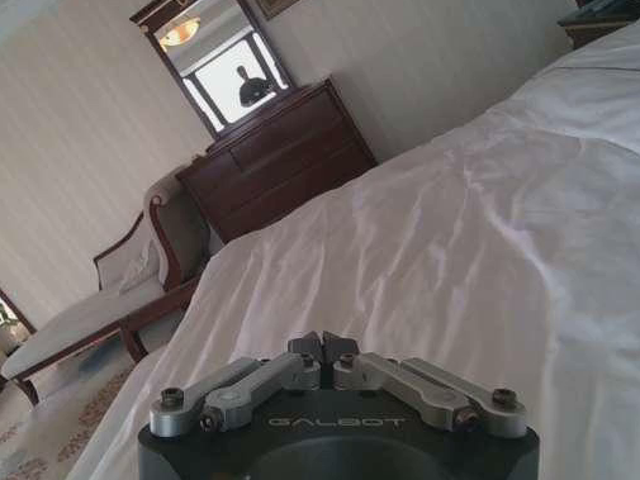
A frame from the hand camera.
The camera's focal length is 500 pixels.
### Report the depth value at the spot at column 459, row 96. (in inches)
135.3 inches

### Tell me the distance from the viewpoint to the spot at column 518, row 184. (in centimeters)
98.3 centimeters

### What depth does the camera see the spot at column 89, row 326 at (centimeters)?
333.4 centimeters

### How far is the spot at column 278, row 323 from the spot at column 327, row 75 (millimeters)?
2755 millimeters

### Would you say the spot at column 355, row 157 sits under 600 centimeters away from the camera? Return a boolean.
true

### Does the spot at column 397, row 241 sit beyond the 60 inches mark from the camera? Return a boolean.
false

